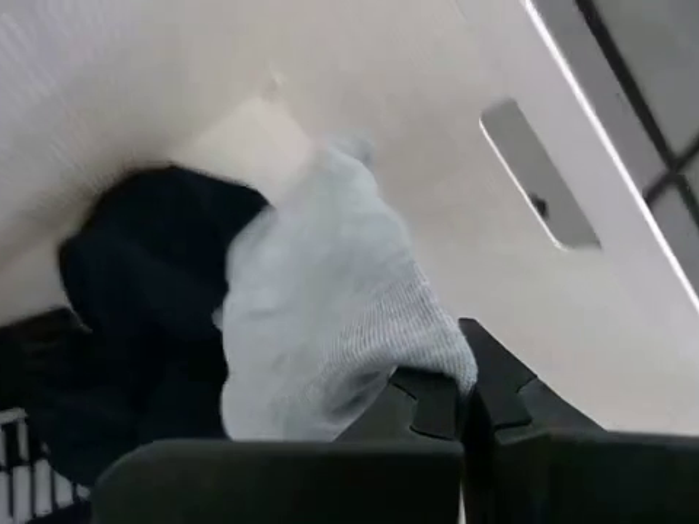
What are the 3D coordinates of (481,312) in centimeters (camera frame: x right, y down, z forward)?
(9.4, 3.6, 32.7)

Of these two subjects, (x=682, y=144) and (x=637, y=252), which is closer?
(x=637, y=252)

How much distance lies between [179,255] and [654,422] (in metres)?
0.26

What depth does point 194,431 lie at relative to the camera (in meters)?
0.23

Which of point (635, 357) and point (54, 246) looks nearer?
point (635, 357)

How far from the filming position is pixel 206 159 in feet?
1.02

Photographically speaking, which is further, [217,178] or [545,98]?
[217,178]

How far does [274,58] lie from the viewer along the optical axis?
299 millimetres

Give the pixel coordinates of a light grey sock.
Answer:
(328, 291)

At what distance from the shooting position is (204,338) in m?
0.26

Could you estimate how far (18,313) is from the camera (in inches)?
11.27

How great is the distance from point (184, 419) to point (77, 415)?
0.05 m

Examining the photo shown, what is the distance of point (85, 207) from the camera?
0.27 metres

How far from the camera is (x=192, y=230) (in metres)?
0.28

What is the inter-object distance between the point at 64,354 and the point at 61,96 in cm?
13.5

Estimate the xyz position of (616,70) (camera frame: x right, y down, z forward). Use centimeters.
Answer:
(97.0, -69.6, 161.9)

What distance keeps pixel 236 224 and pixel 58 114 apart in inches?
4.86

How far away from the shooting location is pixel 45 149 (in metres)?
0.19
